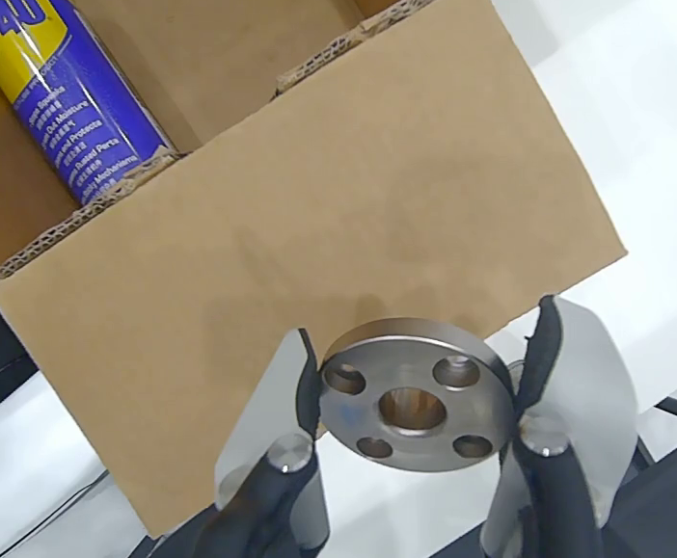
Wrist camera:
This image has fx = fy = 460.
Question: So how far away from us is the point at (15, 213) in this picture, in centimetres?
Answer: Approximately 24.2 cm.

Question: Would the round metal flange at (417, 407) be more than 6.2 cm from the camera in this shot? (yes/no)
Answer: yes

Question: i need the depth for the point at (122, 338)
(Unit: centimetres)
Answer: The camera is 19.2 cm from the point at (122, 338).

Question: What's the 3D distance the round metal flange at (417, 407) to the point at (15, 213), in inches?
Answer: Roughly 8.7 in.

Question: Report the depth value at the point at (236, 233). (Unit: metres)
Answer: The point at (236, 233) sits about 0.188 m away.

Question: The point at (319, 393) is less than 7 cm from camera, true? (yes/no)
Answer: no

